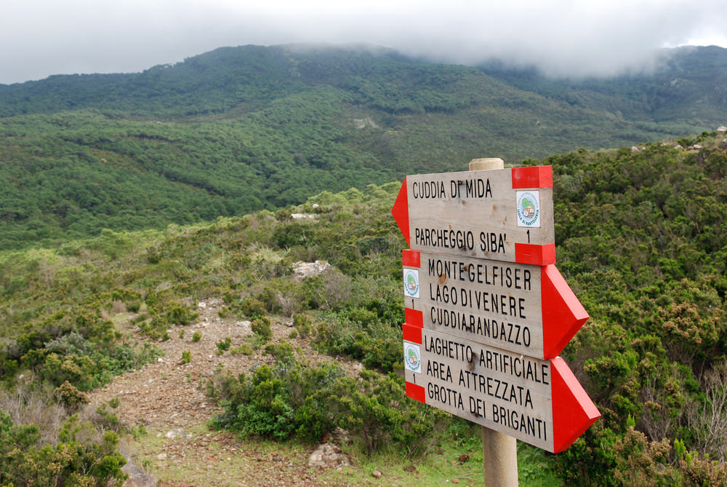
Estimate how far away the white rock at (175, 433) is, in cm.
408.2
